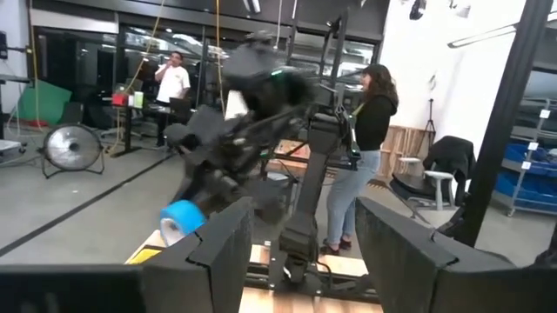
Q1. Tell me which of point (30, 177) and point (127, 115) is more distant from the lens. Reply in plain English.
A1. Checking point (30, 177) against point (127, 115), the farther from the camera turns out to be point (127, 115).

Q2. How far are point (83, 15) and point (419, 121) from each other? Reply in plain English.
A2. Taking depth into account, point (83, 15) and point (419, 121) are 546 centimeters apart.

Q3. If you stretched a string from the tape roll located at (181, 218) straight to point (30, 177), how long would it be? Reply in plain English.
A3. The actual distance between the tape roll located at (181, 218) and point (30, 177) is close to 380 centimeters.

